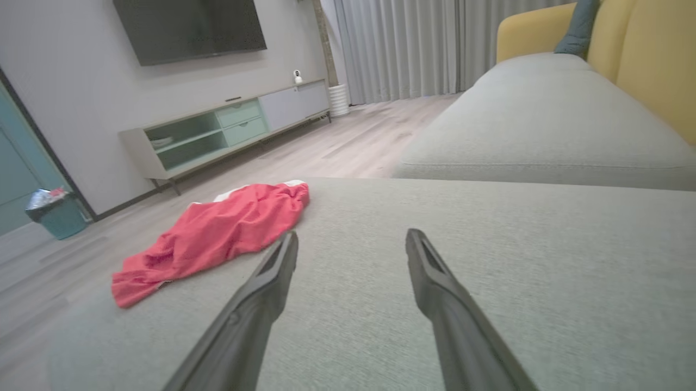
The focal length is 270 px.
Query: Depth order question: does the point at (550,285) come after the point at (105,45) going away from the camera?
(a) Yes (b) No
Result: b
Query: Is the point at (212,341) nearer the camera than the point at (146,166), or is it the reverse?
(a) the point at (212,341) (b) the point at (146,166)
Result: a
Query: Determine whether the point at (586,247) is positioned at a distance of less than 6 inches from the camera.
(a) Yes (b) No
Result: b
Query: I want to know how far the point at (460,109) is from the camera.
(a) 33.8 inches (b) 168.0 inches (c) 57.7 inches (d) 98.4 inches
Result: a
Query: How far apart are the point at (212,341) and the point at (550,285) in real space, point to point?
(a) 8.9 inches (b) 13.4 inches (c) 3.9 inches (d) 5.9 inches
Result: a
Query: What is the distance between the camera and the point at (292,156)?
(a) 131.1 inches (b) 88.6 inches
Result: b
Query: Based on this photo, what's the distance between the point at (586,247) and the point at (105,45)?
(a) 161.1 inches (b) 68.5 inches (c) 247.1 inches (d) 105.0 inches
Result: d
